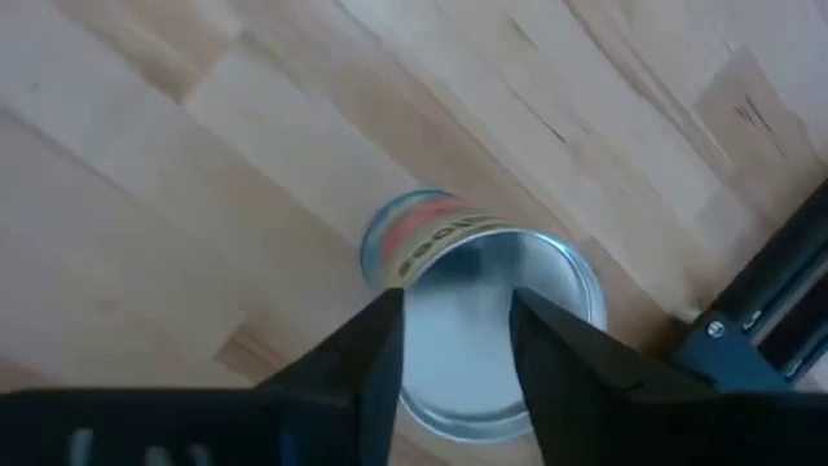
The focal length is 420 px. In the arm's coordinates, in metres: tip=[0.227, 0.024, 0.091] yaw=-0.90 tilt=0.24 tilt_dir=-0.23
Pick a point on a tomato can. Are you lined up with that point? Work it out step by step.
Tomato can: at (485, 322)
Going straight down, the gripper lands at: (444, 288)
Gap right in the picture: about 0.013 m
Gap up in the picture: about -0.012 m
Picture right, in the arm's axes = (cos(yaw), sin(yaw)) = (cos(-0.90), sin(-0.90)) = (0.622, -0.783)
Picture up, in the arm's axes = (-sin(yaw), cos(yaw)) = (0.783, 0.622)
Move = gap right * picture right + gap up * picture up = 0.013 * (0.622, -0.783) + (-0.012) * (0.783, 0.622) = (-0.001, -0.018) m
New position = tip + move = (0.227, 0.024) + (-0.001, -0.018) = (0.226, 0.006) m
Length of the move = sqrt((-0.001)^2 + (-0.018)^2) = 0.018 m
Lined up (within 0.02 m)? 0.018 < 0.02, so yes
